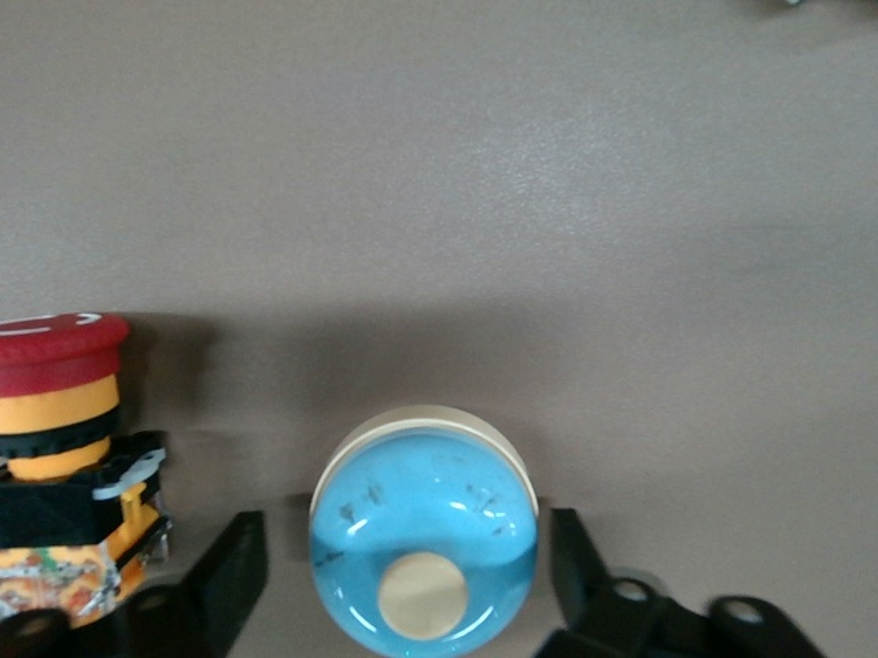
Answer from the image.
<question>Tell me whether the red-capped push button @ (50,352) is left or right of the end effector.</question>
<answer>left</answer>
